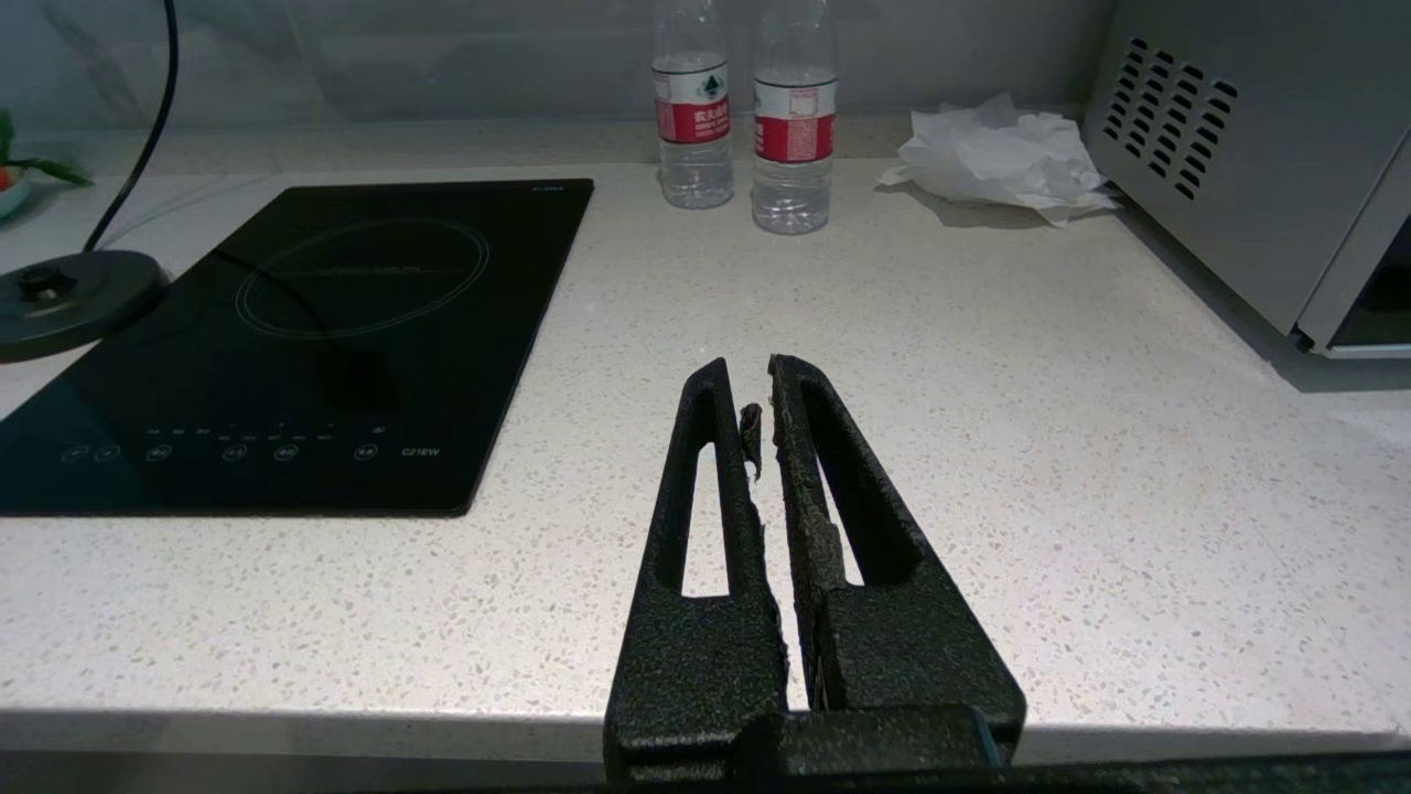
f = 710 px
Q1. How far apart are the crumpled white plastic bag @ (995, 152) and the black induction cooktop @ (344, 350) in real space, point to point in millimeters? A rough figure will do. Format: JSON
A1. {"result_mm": 534}

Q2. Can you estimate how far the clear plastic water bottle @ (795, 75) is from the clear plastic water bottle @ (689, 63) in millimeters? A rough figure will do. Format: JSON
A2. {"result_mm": 93}

